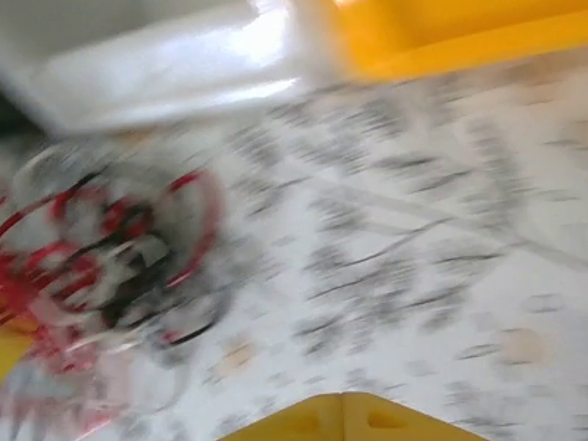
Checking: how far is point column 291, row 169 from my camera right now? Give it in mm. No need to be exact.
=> 183
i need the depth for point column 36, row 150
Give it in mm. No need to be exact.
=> 278
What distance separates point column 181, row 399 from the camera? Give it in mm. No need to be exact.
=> 219
